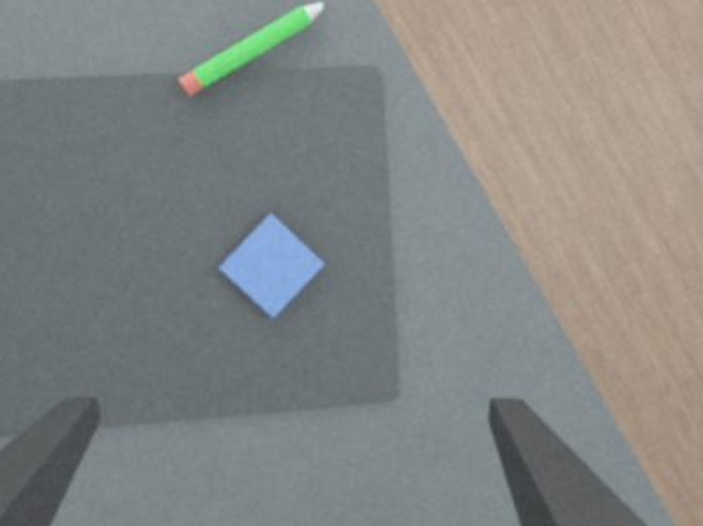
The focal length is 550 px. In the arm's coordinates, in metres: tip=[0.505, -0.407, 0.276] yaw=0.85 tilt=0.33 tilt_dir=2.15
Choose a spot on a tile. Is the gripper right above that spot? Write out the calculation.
Tile: pixel (271, 265)
Spot straight below the gripper: (289, 261)
Offset right in the picture ≈ -0.014 m
Offset up in the picture ≈ -0.003 m
Picture right, in the arm's axes = (cos(yaw), sin(yaw)) = (cos(0.85), sin(0.85)) = (0.660, 0.751)
Picture up, in the arm's axes = (-sin(yaw), cos(yaw)) = (-0.751, 0.660)
Move = offset right × picture right + offset up × picture up = -0.014 × (0.660, 0.751) + (-0.003) × (-0.751, 0.660) = (-0.007, -0.012) m
Goal = tip + move = (0.505, -0.407) + (-0.007, -0.012) = (0.498, -0.419) m
Length of the move = √((-0.007)² + (-0.012)²) = 0.014 m
Lined up (within 0.02 m)? 0.014 < 0.02, so yes
